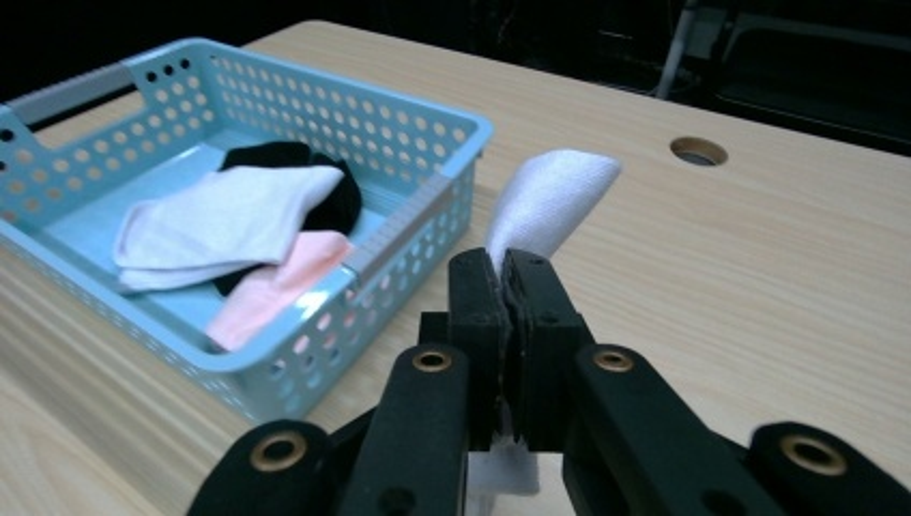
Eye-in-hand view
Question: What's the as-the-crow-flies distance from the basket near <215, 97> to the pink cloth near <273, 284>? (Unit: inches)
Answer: 9.3 inches

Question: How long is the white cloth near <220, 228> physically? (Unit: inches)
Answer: 5.5 inches

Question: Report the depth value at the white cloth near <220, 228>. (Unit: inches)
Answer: 11.6 inches

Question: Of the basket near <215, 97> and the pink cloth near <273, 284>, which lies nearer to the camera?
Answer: the pink cloth

